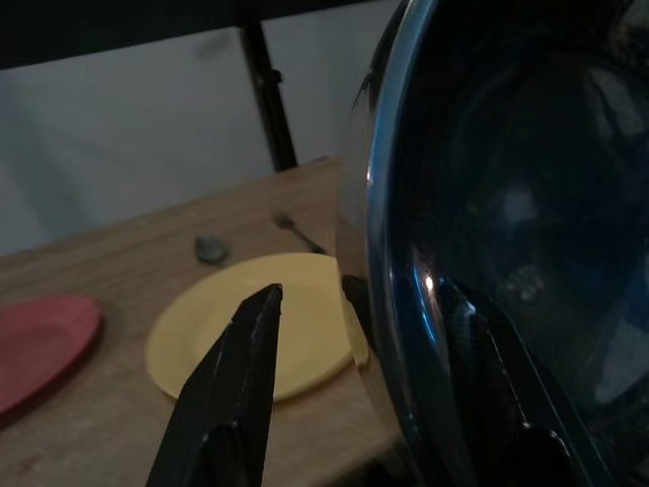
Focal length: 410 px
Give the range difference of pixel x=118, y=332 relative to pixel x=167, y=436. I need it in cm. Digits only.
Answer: 34.6
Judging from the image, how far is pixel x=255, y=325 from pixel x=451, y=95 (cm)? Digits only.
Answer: 8.0
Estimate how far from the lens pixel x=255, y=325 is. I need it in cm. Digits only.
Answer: 8.6
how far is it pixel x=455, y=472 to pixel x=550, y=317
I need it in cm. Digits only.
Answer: 7.9
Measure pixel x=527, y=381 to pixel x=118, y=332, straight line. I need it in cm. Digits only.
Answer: 42.3
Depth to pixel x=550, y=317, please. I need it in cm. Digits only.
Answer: 13.6
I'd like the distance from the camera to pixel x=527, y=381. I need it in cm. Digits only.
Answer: 7.0
